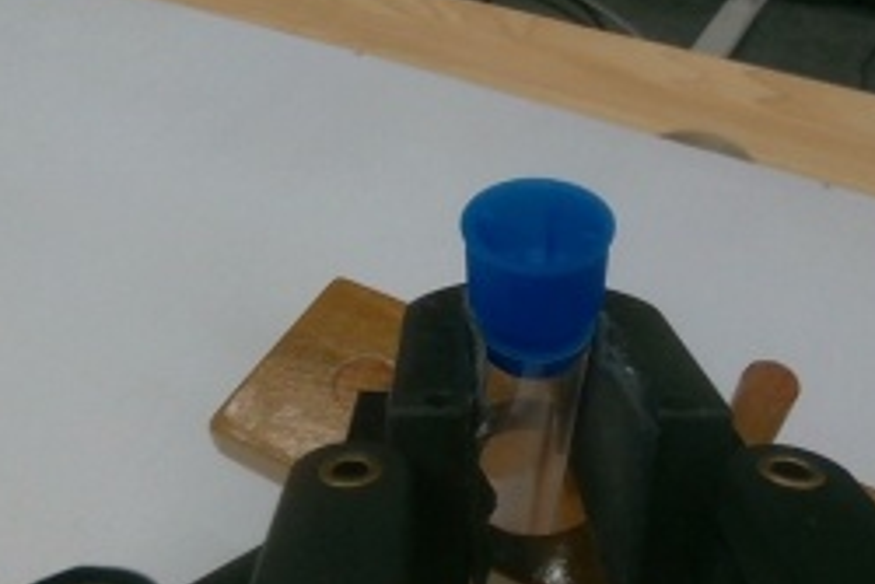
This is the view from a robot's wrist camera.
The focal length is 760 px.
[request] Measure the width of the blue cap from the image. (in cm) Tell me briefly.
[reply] 1.3 cm wide.
